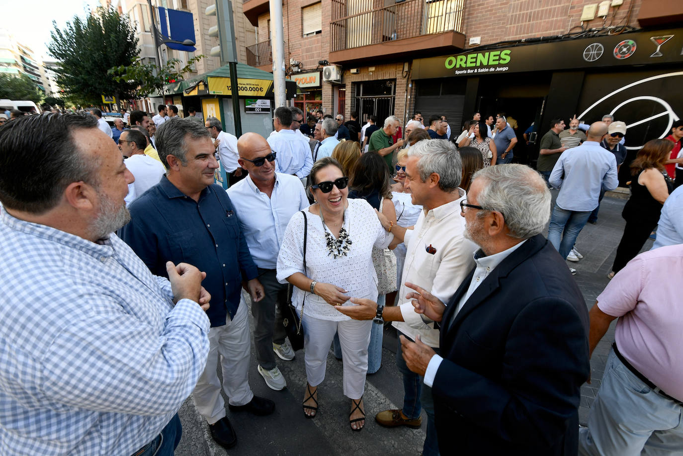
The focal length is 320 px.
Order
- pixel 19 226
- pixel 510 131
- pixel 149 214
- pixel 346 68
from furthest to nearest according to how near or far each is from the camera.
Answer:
pixel 346 68 > pixel 510 131 > pixel 149 214 > pixel 19 226

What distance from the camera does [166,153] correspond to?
2029 millimetres

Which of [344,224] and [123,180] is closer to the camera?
[123,180]

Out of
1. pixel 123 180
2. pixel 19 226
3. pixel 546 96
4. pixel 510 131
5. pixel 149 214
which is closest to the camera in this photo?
pixel 19 226

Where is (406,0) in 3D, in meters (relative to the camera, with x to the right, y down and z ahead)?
(2.45, -8.52, 11.86)

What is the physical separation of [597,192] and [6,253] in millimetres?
5726

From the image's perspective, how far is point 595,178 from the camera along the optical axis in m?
4.35

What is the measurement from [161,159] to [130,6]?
3583 centimetres

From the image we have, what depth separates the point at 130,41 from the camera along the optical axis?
63.3ft

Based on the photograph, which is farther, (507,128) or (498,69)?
(498,69)

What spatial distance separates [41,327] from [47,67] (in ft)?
92.7

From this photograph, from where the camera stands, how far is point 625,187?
8.52 metres

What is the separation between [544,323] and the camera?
1076mm

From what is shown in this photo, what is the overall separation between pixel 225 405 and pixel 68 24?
26086mm

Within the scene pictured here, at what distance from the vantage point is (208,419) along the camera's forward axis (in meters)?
2.29

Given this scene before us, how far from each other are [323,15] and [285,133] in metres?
11.3

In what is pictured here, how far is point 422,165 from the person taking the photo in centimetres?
182

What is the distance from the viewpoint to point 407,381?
2246 millimetres

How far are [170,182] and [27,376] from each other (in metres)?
1.39

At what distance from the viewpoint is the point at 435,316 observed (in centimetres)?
163

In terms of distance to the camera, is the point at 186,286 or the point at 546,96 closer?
the point at 186,286

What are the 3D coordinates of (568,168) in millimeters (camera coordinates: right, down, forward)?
(3226, -841, 4504)

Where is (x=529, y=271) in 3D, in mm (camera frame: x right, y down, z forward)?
(712, 164, 1202)
